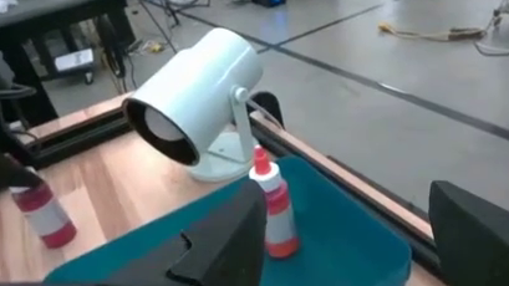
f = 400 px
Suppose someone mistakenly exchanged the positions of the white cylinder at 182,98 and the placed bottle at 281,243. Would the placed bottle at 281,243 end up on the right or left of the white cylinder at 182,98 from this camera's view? left
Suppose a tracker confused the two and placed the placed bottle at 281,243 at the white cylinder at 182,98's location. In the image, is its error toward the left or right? left
